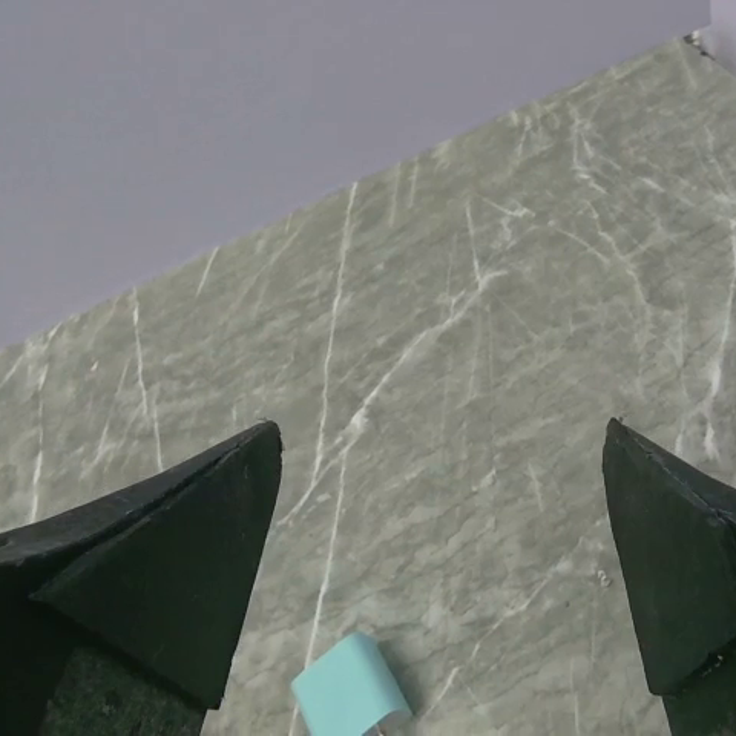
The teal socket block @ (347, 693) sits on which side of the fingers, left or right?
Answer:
left
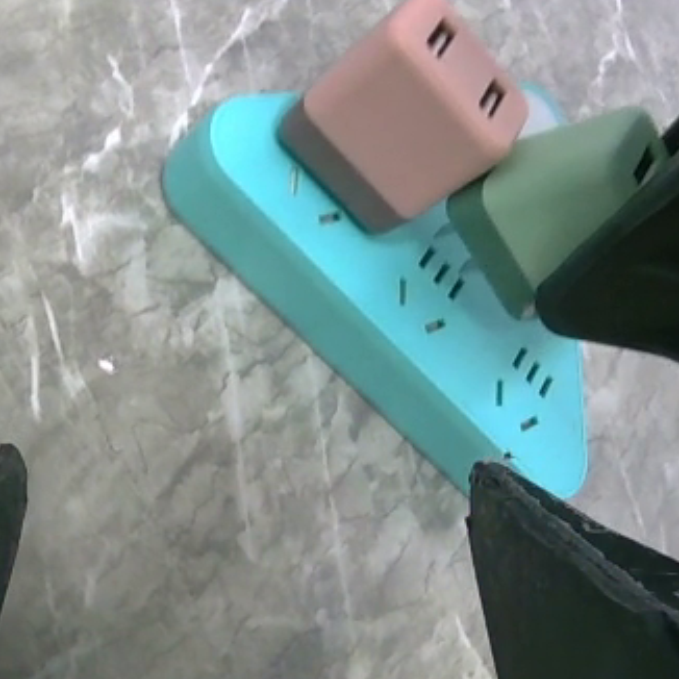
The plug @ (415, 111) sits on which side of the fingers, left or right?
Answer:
right
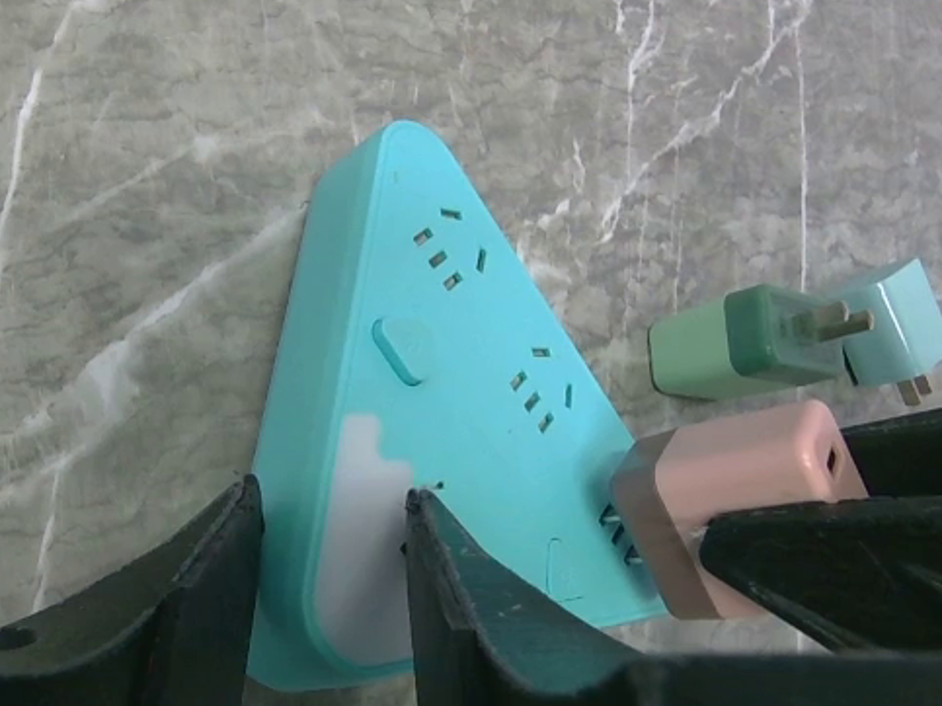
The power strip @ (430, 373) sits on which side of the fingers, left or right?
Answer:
right
